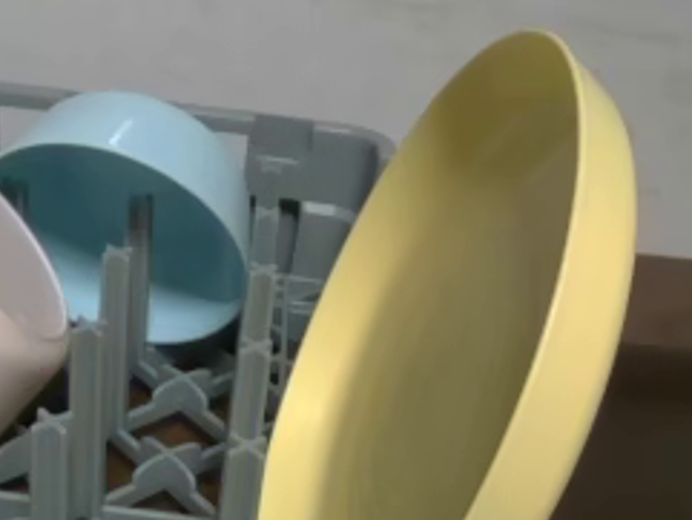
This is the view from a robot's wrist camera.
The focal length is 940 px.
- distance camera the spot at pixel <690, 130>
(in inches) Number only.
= 24.7
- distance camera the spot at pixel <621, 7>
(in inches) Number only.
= 23.2
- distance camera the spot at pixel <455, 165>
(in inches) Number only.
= 12.2
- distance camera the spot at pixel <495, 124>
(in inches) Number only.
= 11.4
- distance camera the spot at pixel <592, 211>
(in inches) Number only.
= 7.5
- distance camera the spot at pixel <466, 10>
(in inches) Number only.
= 22.9
